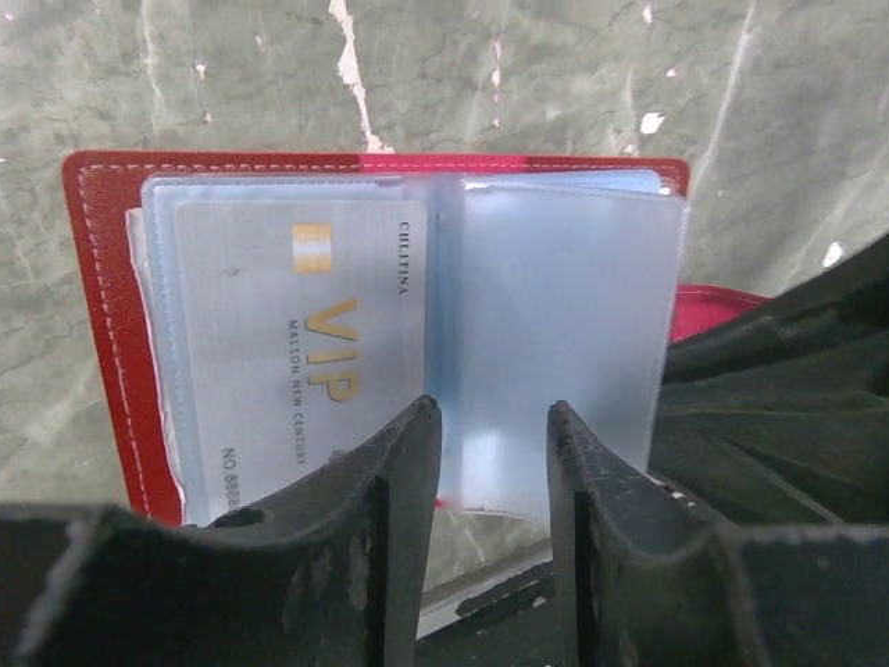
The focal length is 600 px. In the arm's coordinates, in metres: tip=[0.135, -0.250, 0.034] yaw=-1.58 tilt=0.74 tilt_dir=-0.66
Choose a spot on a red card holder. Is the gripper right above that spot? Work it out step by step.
Red card holder: pixel (104, 174)
Where the gripper would land: (473, 390)
Gap right in the picture ≈ -0.074 m
Gap up in the picture ≈ 0.056 m
Picture right, in the arm's axes = (cos(yaw), sin(yaw)) = (cos(-1.58), sin(-1.58)) = (-0.009, -1.000)
Picture up, in the arm's axes = (-sin(yaw), cos(yaw)) = (1.000, -0.009)
Move = gap right × picture right + gap up × picture up = -0.074 × (-0.009, -1.000) + 0.056 × (1.000, -0.009) = (0.057, 0.073) m
New position = tip + move = (0.135, -0.250) + (0.057, 0.073) = (0.192, -0.177) m
Length of the move = √(0.057² + 0.073²) = 0.093 m
Lined up (within 0.02 m)? 0.093 ≥ 0.02, so no
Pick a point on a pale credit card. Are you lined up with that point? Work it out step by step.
Pale credit card: pixel (300, 281)
Where the gripper would land: (473, 390)
Gap right in the picture ≈ -0.039 m
Gap up in the picture ≈ 0.033 m
Picture right, in the arm's axes = (cos(yaw), sin(yaw)) = (cos(-1.58), sin(-1.58)) = (-0.009, -1.000)
Picture up, in the arm's axes = (-sin(yaw), cos(yaw)) = (1.000, -0.009)
Move = gap right × picture right + gap up × picture up = -0.039 × (-0.009, -1.000) + 0.033 × (1.000, -0.009) = (0.033, 0.039) m
New position = tip + move = (0.135, -0.250) + (0.033, 0.039) = (0.168, -0.211) m
Length of the move = √(0.033² + 0.039²) = 0.051 m
Lined up (within 0.02 m)? 0.051 ≥ 0.02, so no
